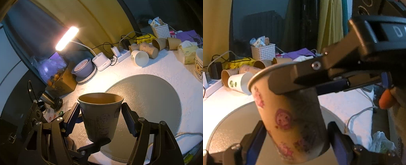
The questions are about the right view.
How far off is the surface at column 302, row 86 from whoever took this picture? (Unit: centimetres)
The surface at column 302, row 86 has a depth from the camera of 7.9 centimetres.

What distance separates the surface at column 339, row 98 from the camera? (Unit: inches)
The estimated depth of the surface at column 339, row 98 from the camera is 14.7 inches.

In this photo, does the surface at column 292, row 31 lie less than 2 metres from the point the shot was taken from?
Yes

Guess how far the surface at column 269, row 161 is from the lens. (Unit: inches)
The z-distance from the camera to the surface at column 269, row 161 is 6.6 inches.

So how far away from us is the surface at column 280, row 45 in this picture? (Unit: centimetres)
The camera sees the surface at column 280, row 45 at a depth of 108.3 centimetres.

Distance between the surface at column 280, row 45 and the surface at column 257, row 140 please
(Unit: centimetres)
Straight-line distance, the surface at column 280, row 45 to the surface at column 257, row 140: 109.3 centimetres.

